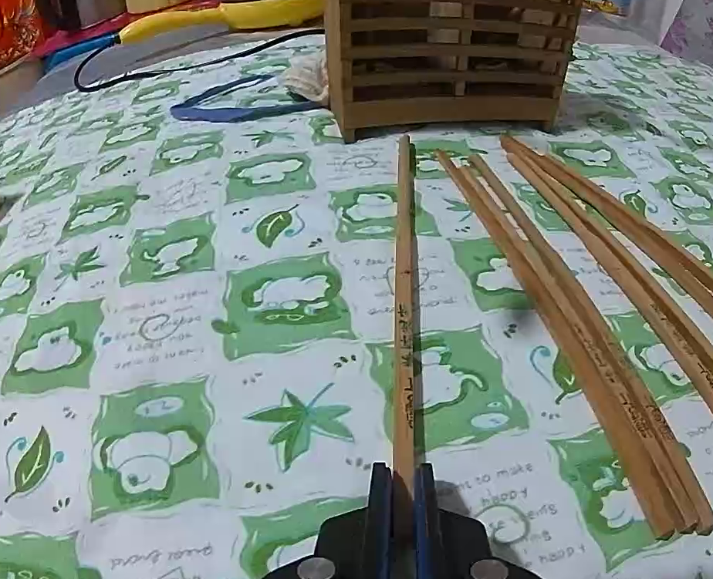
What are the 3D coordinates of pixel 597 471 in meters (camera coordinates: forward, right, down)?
(0.121, 0.072, 0.053)

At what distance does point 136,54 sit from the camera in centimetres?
49.6

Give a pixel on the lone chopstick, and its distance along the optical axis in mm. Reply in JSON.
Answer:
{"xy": [403, 313], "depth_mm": 168}

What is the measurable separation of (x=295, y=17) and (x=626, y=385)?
22.37 inches

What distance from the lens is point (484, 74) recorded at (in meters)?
0.256

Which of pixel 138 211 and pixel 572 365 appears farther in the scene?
pixel 138 211

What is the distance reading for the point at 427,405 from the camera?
141 mm

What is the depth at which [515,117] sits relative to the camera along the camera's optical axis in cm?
28.0

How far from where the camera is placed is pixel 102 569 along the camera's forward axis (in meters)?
0.102

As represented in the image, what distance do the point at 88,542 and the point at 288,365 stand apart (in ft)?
0.282

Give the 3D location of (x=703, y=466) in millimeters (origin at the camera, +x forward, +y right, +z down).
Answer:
(118, 114, 55)

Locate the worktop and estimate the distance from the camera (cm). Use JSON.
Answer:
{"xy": [154, 328], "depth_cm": 16.5}

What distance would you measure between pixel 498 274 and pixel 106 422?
154mm

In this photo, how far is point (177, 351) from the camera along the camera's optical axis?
15.8 centimetres

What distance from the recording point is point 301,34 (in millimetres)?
460

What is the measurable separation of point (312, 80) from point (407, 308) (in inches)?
8.19

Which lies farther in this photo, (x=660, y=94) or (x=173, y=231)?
(x=660, y=94)

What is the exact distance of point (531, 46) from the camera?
0.813 feet

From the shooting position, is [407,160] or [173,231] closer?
[173,231]

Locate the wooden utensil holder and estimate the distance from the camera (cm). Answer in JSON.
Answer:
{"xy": [451, 12], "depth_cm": 22.7}
